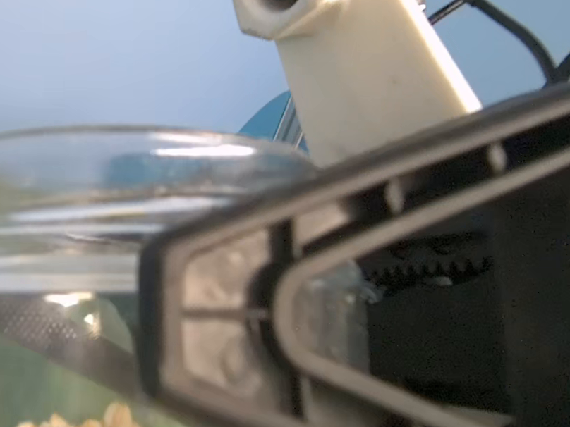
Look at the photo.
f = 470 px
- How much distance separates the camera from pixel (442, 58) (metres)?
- 0.114 metres from the camera.
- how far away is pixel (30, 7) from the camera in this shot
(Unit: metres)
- About 0.359 metres from the camera.
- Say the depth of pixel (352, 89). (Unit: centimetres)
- Maybe 12.5 centimetres.
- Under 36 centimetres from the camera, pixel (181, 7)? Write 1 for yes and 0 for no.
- 0
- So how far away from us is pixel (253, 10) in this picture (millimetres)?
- 125 millimetres or so.
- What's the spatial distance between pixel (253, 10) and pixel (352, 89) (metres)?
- It comes to 0.032 metres.
